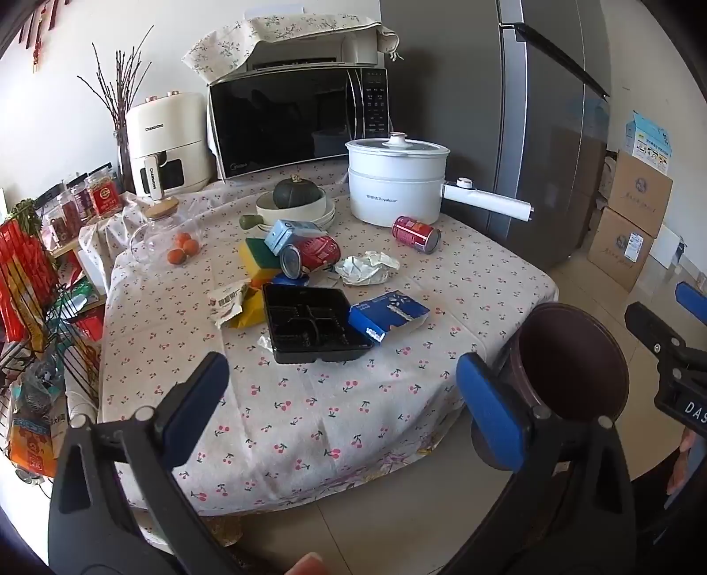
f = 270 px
**Measure the spot at [329, 164] to the spot at [290, 205], straight line. Use millimetres. No need to be exact. Digits only.**
246

**depth check: the spot at [290, 205] vs the spot at [329, 164], which is farther**
spot at [329, 164]

**Under 130 mm from the camera, the spot at [424, 375]? (Y/N)**
N

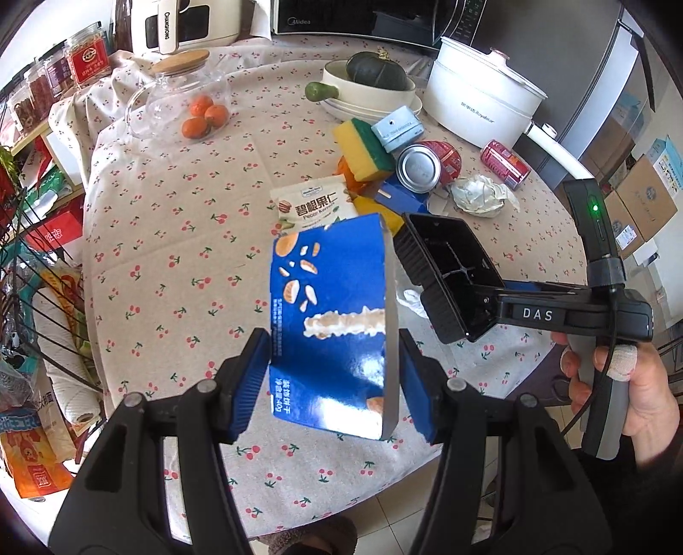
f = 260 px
**Measure the spot at [291, 90] to the spot at [384, 259], straight line. Use millimetres. No need to be exact. Digits only.**
459

**depth check: the spot at [258, 74] vs the spot at [243, 425], which is farther**
spot at [258, 74]

**Under 700 mm from the camera, the spot at [291, 90]? (Y/N)**
Y

